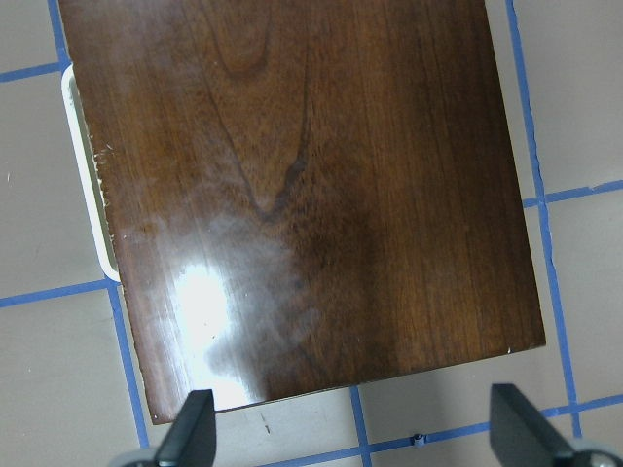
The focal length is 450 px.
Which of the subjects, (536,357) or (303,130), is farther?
(536,357)

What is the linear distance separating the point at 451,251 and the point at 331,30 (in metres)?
0.16

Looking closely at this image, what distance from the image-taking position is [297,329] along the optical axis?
289 millimetres

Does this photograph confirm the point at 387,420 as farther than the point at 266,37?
Yes

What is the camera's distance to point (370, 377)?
0.29 meters

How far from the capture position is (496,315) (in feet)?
0.95

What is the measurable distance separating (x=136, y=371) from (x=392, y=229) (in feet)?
1.18

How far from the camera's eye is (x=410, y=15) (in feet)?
0.92

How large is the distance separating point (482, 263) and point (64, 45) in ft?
1.58

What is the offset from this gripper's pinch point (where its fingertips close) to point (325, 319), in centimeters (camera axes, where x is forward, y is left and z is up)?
(12.8, 0.5, 0.3)

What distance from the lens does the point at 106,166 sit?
281 millimetres

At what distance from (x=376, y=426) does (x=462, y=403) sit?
102 millimetres

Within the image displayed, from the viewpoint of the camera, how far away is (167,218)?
284 mm

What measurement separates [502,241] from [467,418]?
0.31 m

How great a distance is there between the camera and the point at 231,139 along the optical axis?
282 millimetres

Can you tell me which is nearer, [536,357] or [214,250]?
[214,250]

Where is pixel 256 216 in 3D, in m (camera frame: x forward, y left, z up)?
(0.285, 0.036, 0.012)

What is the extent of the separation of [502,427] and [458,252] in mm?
163

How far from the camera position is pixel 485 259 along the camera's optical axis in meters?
0.29

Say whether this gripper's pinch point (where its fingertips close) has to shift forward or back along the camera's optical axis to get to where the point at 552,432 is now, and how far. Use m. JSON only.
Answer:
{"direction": "back", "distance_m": 0.046}

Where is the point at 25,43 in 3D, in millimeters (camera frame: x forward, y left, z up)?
(485, 311, 208)

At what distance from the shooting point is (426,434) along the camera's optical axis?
1.678ft

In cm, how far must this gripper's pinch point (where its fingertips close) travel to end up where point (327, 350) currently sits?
13.0

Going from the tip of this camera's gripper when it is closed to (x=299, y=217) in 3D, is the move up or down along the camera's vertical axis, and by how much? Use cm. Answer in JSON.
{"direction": "up", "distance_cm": 6.9}

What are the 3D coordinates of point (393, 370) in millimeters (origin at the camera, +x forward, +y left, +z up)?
(290, -51, -87)
